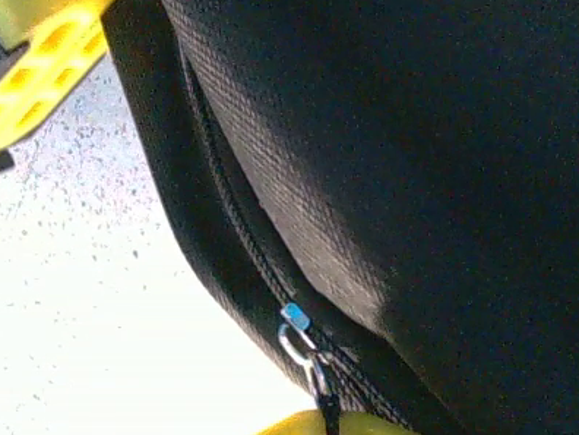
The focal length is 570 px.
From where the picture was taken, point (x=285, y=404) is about 23.7 centimeters away.
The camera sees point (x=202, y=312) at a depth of 25.3 centimeters.
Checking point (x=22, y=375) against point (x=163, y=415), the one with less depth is point (x=163, y=415).
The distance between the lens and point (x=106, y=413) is 29.7 centimeters.
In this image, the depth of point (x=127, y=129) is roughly 26.0 centimeters.
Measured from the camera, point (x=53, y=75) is 12.5 centimeters away.
